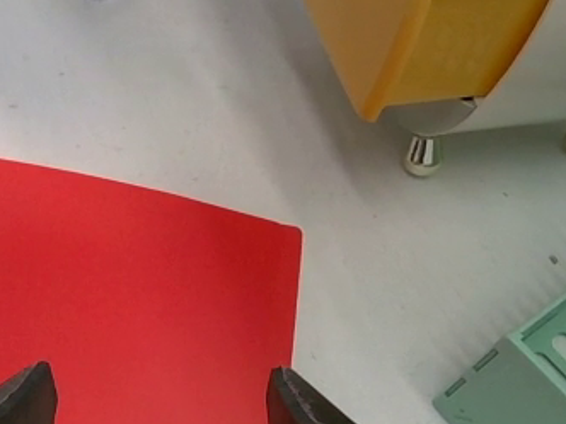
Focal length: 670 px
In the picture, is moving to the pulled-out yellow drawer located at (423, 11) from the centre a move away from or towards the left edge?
Away from.
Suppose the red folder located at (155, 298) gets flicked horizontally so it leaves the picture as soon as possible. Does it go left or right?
Left.
